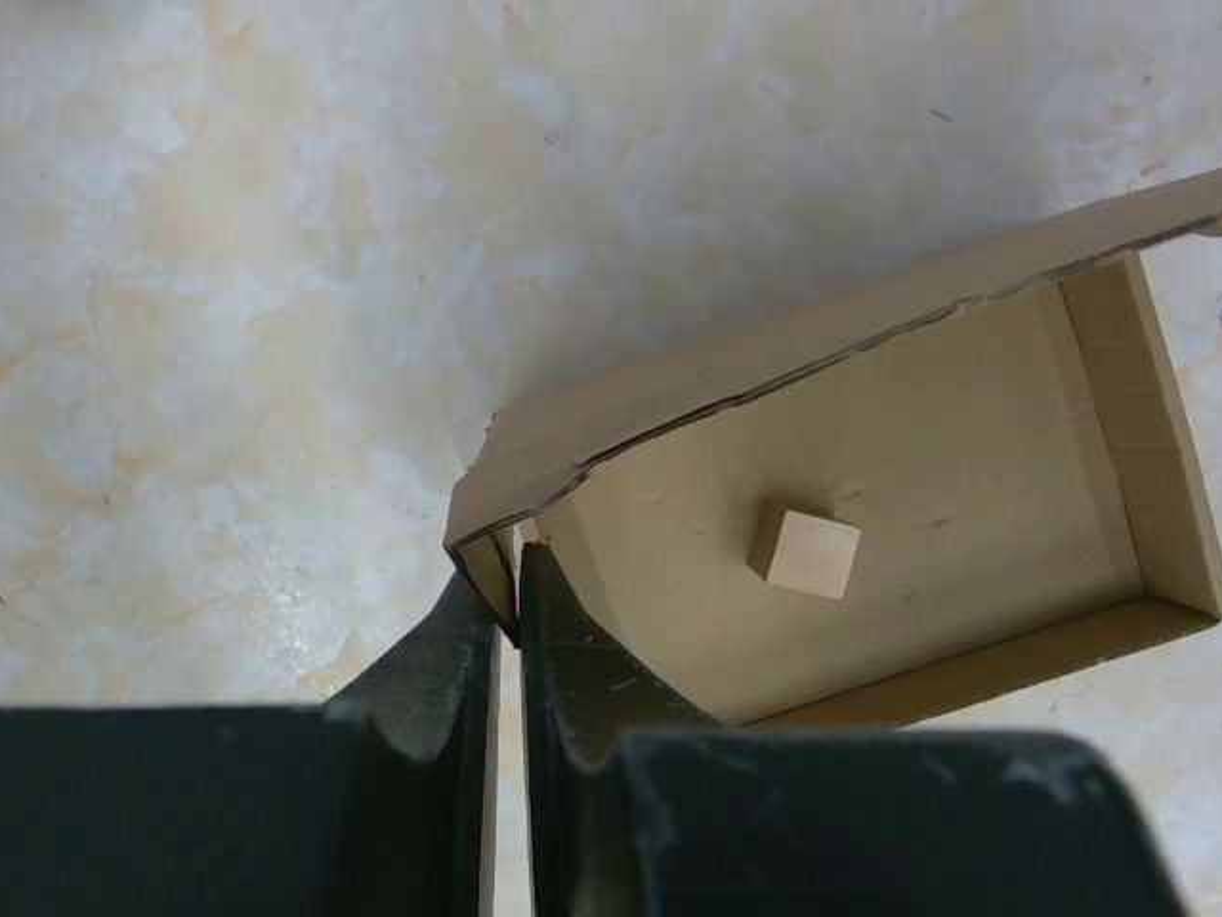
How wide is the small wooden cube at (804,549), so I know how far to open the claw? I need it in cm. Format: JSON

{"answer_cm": 3.1}

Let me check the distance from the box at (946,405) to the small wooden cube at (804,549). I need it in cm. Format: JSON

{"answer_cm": 6.9}

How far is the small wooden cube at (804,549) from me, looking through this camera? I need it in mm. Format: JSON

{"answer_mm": 267}

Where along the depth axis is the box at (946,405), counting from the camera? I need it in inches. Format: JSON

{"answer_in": 10.8}

